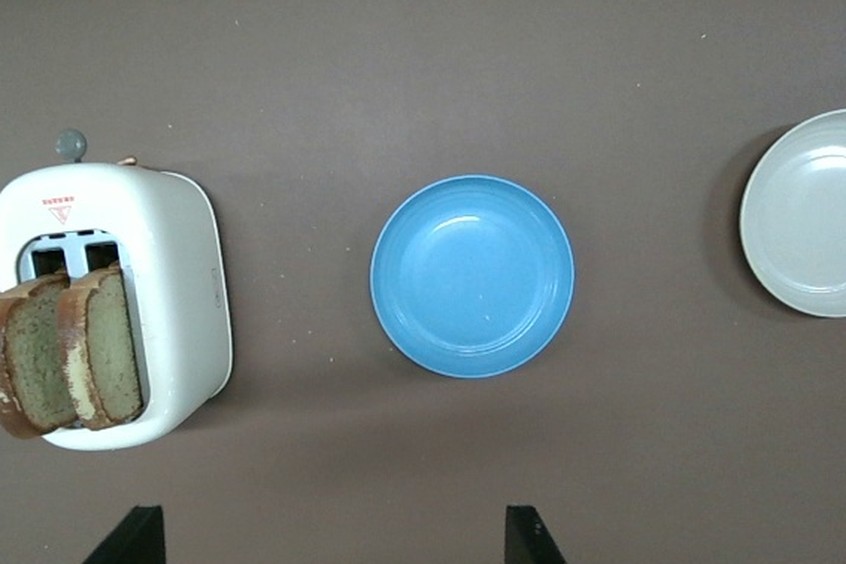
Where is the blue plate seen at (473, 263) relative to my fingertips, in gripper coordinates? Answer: right by 11.0 cm, up by 6.1 cm, forward by 42.1 cm
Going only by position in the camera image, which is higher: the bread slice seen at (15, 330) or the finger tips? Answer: the bread slice seen at (15, 330)
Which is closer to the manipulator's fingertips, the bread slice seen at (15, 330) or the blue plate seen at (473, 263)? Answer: bread slice
